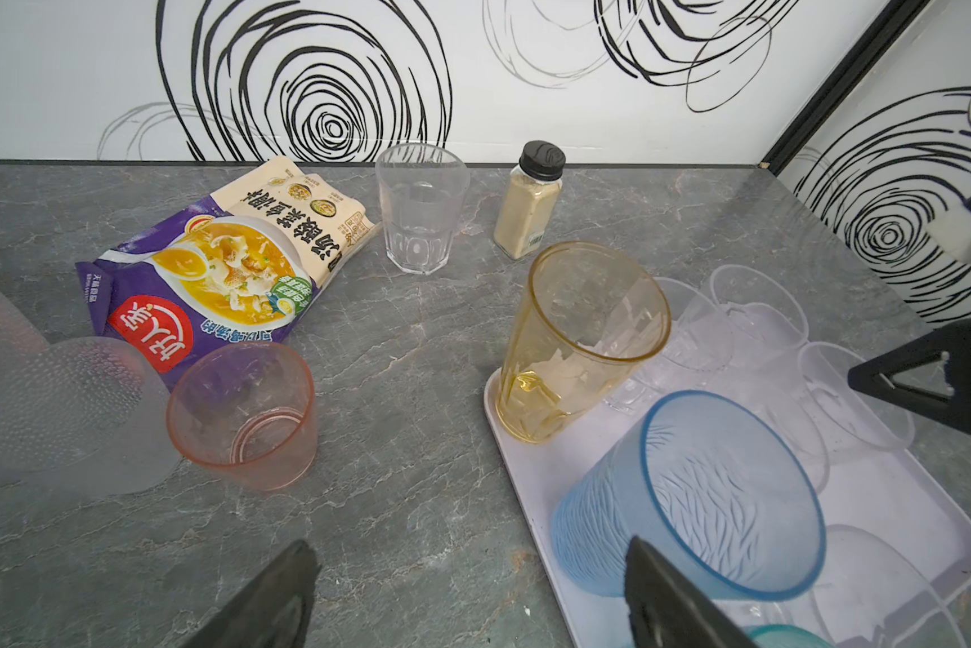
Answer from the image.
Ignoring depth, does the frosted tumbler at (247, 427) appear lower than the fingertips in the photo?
No.
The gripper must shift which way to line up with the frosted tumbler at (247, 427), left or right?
The answer is left.
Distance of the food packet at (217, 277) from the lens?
32.5 centimetres from the camera.
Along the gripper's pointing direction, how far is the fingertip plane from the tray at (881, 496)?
17.9 centimetres more.
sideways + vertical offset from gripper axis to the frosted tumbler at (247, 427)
It's 16.2 centimetres left and 9.0 centimetres down in the gripper's frame.
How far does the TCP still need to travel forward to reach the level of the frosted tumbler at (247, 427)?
Roughly 16.3 centimetres ahead of the tips.
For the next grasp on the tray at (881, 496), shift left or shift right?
That's right.
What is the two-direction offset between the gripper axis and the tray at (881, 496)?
The in-plane displacement from the gripper axis to the tray at (881, 496) amounts to 37.1 centimetres right and 18.0 centimetres down.
